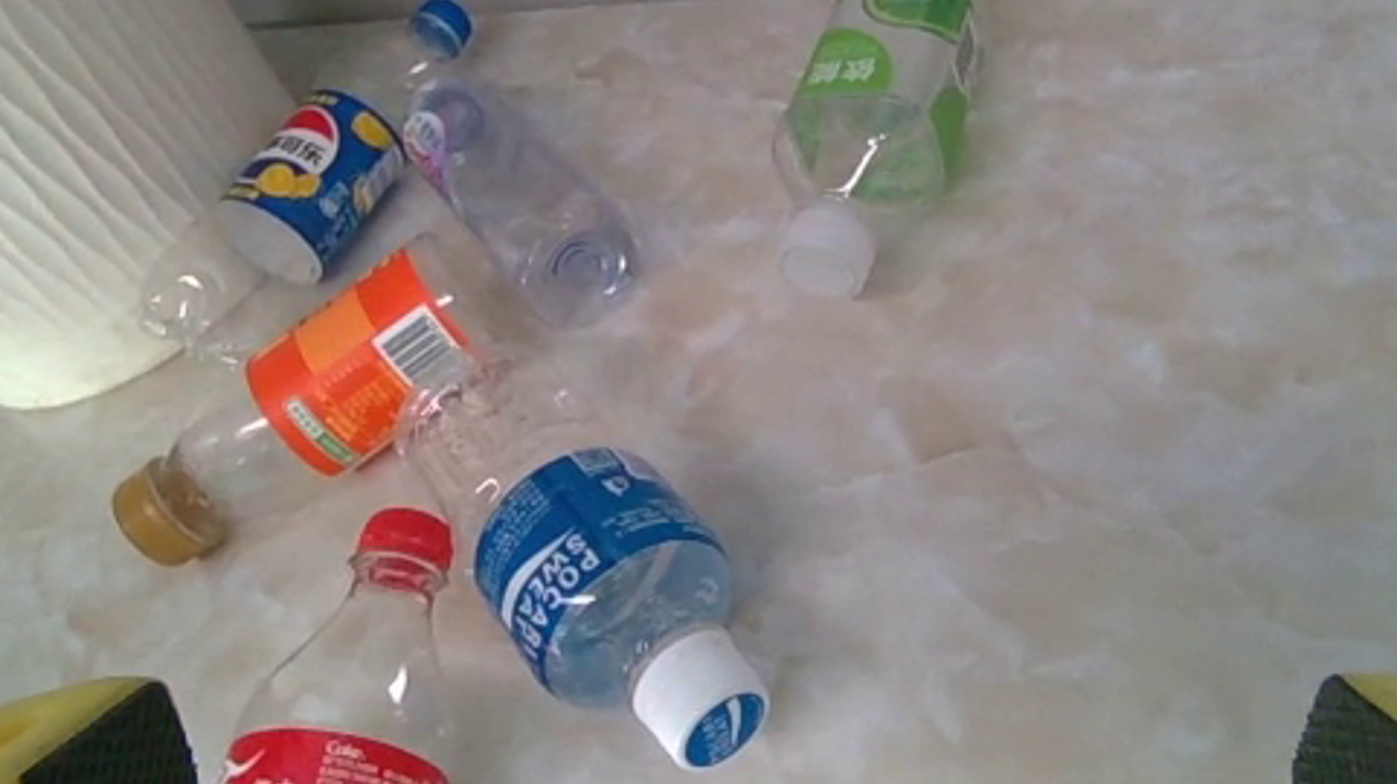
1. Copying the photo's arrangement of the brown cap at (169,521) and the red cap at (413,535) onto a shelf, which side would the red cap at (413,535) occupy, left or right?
Right
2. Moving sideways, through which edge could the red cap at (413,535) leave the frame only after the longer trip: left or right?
Right
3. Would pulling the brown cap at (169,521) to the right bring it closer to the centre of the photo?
Yes
